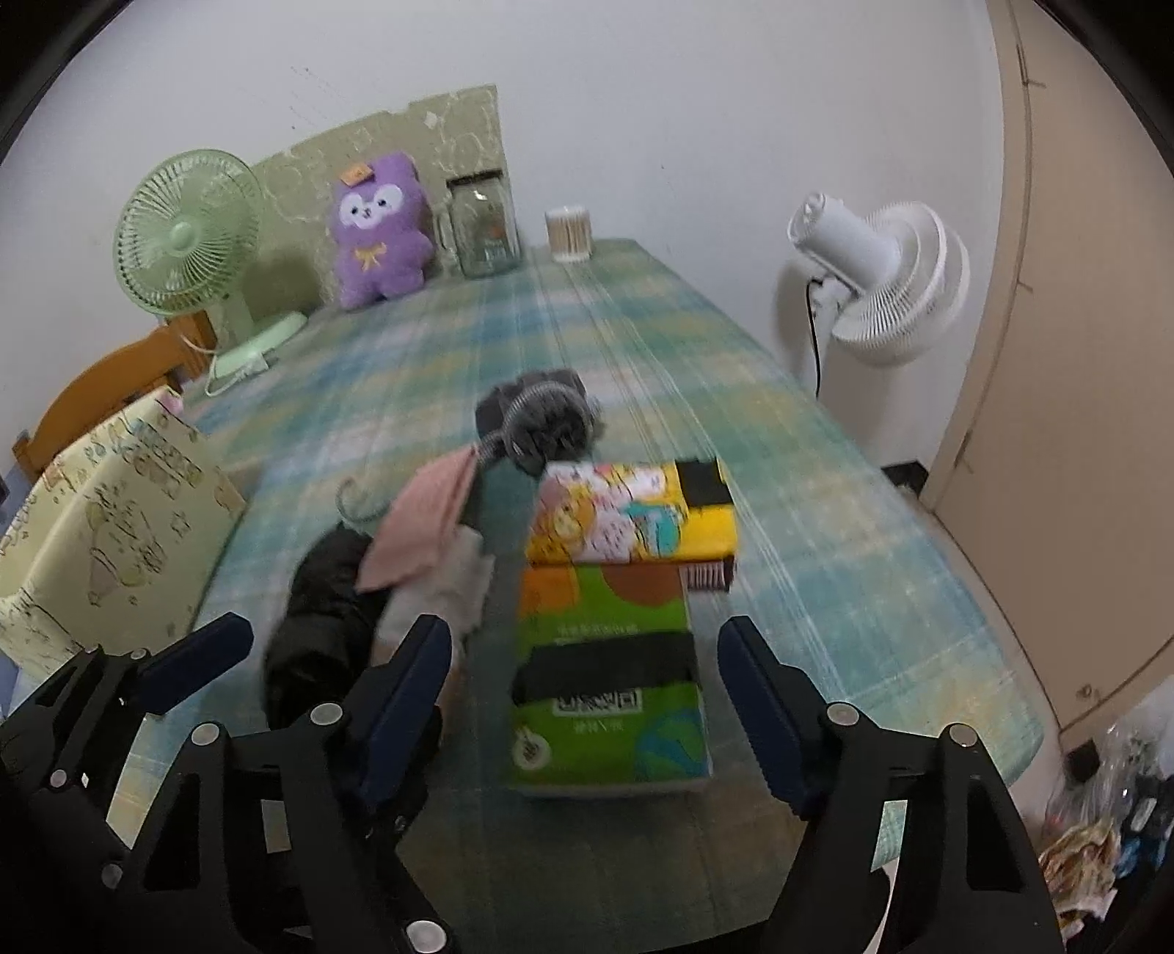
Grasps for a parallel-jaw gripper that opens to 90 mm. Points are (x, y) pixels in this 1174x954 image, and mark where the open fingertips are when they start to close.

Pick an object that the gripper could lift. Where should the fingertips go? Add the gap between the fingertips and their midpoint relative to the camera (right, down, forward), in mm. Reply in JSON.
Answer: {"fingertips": [[503, 617], [763, 608]], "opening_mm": 90, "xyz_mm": [17, 37, 148]}

